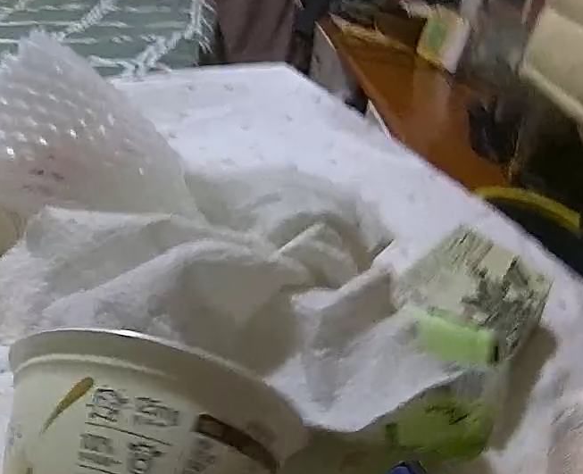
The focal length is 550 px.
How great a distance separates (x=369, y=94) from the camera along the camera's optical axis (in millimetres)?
1369

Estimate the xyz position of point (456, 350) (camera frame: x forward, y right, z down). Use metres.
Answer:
(0.184, 0.059, 0.037)

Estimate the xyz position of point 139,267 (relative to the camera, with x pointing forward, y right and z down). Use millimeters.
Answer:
(153, -43, 8)

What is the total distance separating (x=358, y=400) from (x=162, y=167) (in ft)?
0.49

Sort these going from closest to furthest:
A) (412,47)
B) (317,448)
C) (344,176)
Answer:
(317,448) < (344,176) < (412,47)

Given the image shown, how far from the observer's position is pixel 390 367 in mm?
181

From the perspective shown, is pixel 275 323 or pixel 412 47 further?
pixel 412 47

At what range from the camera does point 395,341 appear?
0.18m

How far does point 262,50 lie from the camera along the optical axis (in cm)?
305.3

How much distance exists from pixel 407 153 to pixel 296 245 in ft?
1.10

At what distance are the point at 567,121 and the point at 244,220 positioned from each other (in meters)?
0.85

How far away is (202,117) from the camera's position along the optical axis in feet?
1.57

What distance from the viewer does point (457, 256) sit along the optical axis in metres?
0.30

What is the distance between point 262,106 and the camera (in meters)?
0.52

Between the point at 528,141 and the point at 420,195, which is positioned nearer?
the point at 420,195

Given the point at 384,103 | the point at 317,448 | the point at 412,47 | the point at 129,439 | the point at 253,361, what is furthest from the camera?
the point at 412,47

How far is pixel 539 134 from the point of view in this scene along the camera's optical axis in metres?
0.94

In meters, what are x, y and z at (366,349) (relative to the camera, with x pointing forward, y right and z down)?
(0.185, 0.026, 0.037)

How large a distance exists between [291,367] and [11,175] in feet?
0.53

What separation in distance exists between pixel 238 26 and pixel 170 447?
10.288 ft

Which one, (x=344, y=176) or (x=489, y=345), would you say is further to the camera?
(x=344, y=176)

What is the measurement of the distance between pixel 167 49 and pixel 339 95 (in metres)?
0.69

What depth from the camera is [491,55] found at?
6.025 feet
